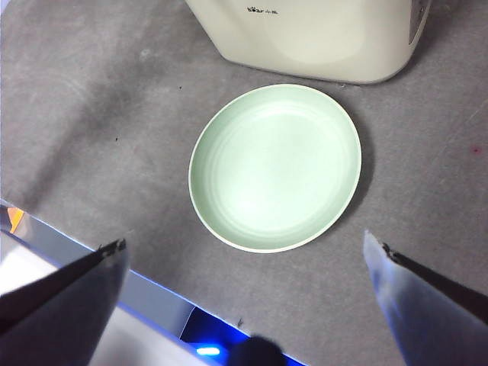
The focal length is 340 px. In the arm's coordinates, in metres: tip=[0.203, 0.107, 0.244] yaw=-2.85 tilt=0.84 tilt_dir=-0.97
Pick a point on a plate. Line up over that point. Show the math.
Plate: pixel (274, 168)
Where the gripper would land: (324, 300)
Error right in the picture ≈ -0.043 m
Error up in the picture ≈ 0.145 m
Picture right, in the arm's axes = (cos(yaw), sin(yaw)) = (cos(-2.85), sin(-2.85)) = (-0.958, -0.287)
Picture up, in the arm's axes = (-sin(yaw), cos(yaw)) = (0.287, -0.958)
Move = error right × picture right + error up × picture up = -0.043 × (-0.958, -0.287) + 0.145 × (0.287, -0.958) = (0.083, -0.127) m
Goal = tip + move = (0.203, 0.107) + (0.083, -0.127) = (0.286, -0.020) m
Length of the move = √(0.083² + (-0.127)²) = 0.152 m
Lined up before moving (within 0.02 m)? 0.152 ≥ 0.02, so no
